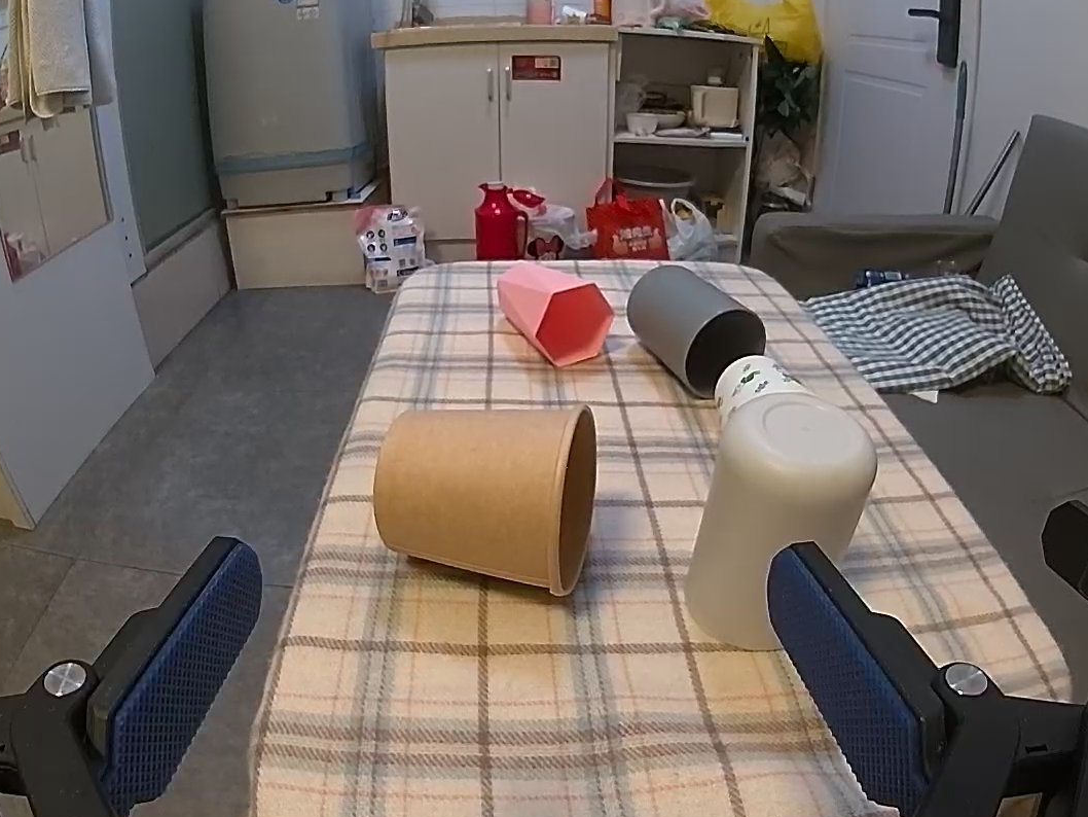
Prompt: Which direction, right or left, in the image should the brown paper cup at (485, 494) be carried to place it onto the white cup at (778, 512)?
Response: right

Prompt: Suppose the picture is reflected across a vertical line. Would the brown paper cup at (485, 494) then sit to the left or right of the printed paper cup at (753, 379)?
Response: right

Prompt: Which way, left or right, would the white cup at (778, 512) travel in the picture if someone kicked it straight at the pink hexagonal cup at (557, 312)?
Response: left

